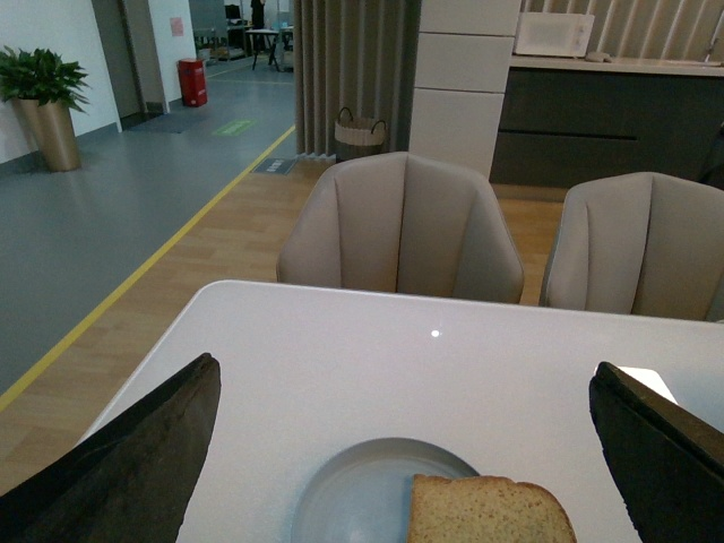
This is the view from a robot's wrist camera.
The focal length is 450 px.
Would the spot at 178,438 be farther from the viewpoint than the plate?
nope

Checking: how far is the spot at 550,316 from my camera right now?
about 29.7 inches

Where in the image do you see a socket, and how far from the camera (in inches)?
no socket visible

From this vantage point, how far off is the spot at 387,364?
about 25.1 inches

